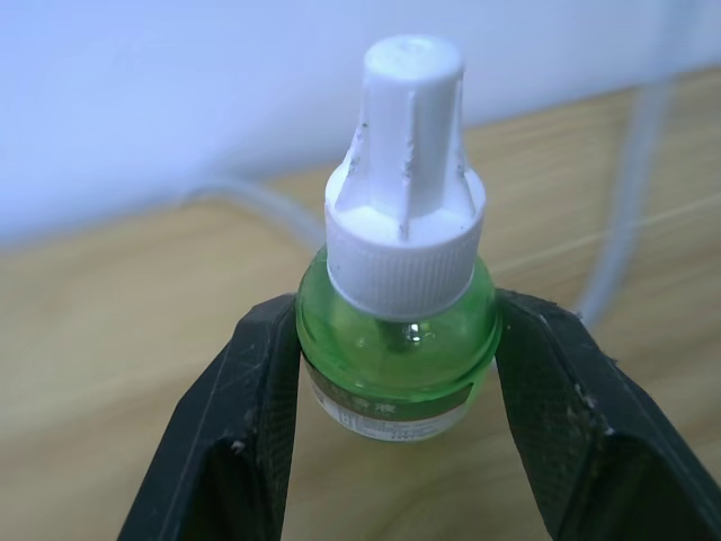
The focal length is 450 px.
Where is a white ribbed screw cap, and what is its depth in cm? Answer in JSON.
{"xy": [403, 196], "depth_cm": 6.1}
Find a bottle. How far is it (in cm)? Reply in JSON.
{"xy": [399, 320], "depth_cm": 7.2}
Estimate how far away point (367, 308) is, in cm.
7.2
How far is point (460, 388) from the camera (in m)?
0.079
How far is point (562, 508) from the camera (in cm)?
6.5
